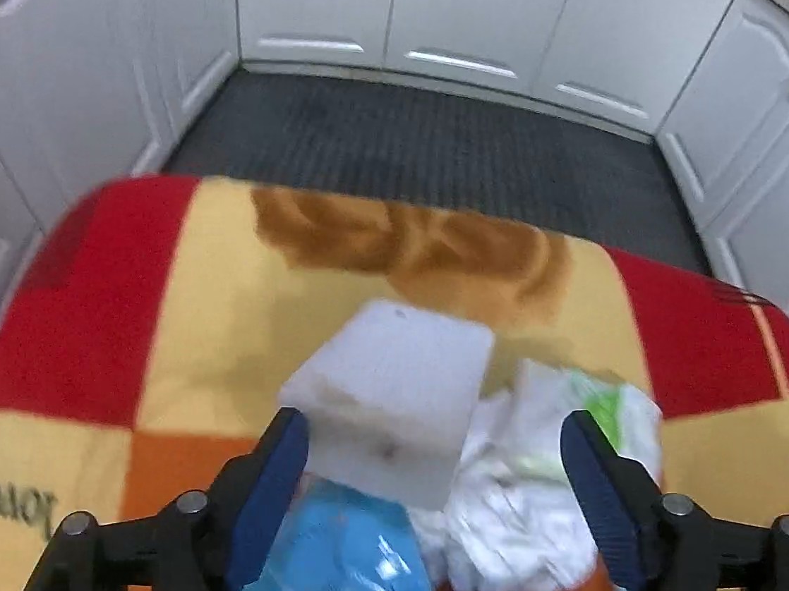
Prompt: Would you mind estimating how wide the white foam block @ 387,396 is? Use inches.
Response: 2.3 inches

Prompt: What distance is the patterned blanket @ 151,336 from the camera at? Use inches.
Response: 7.1 inches

